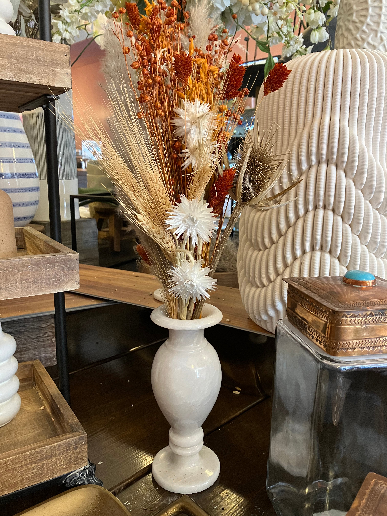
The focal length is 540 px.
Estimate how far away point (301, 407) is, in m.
0.666
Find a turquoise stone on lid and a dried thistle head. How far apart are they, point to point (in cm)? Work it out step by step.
Turquoise stone on lid: at (359, 278), depth ≈ 62.6 cm
Dried thistle head: at (256, 167), depth ≈ 67.0 cm
Difference across the image ≈ 17.6 cm
Depth difference = 67.0 - 62.6 = 4.4 cm
Straight-line distance = √(difference across the image² + depth difference²) = √(17.6² + 4.4²) = 18.1 cm
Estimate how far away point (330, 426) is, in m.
0.628
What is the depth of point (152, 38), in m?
0.652
